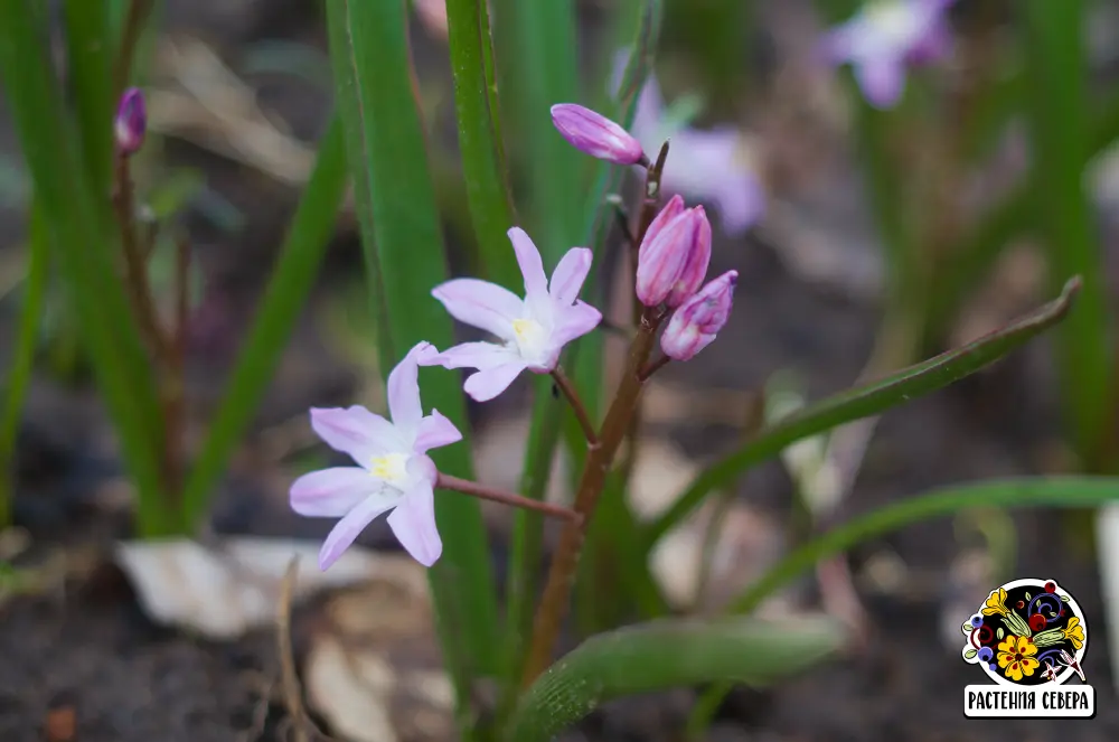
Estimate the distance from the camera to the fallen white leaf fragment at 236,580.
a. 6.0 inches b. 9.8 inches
b.
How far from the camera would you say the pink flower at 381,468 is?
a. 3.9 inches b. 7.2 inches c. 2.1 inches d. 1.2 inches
b.
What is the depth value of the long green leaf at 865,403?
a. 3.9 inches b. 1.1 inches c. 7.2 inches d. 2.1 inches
c.
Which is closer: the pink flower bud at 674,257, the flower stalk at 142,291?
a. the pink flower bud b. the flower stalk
a.
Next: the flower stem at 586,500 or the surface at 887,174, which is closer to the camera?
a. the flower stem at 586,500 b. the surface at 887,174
a.
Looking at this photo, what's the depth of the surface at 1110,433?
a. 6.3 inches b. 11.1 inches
b.
